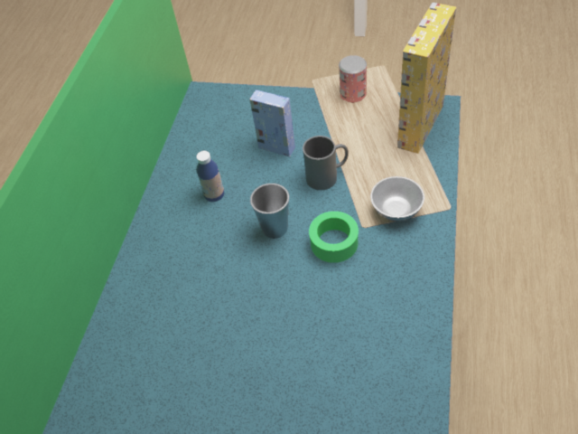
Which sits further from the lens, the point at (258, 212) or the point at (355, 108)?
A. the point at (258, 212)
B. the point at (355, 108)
B
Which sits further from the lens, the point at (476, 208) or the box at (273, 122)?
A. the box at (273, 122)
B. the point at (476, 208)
B
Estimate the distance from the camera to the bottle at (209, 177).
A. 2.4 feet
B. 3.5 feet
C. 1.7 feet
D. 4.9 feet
D
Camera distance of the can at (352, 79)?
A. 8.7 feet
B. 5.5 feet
B
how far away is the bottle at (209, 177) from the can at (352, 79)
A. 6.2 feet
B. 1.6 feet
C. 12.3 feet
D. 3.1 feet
B
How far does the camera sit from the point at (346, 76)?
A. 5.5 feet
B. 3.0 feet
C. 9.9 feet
A
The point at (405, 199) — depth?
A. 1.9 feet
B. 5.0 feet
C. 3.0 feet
B
